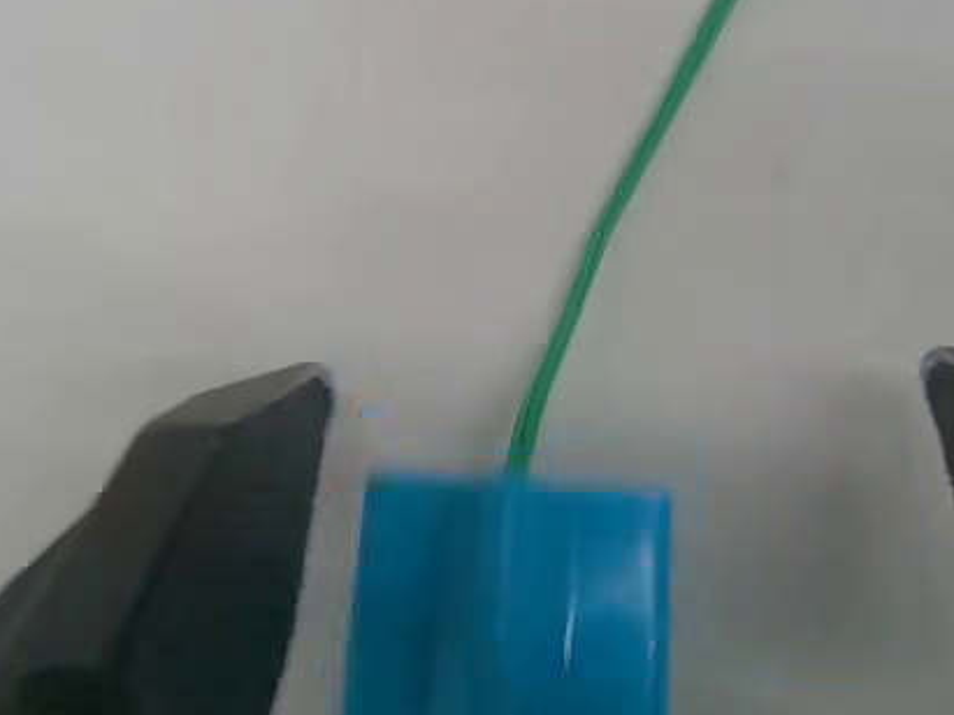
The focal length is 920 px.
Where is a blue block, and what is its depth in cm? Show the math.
Location: (509, 623)
Endpoints: (351, 628), (669, 635)
Span in pixels = √((669 − 351)² + (635 − 628)²) = 318 px
Actual span ≈ 3.2 cm
Distance = focal length × actual span ÷ span in pixels = 920 × 3.2 ÷ 318 = 9.3 cm
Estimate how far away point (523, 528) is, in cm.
9.0
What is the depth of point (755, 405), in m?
0.11
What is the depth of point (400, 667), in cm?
9.2
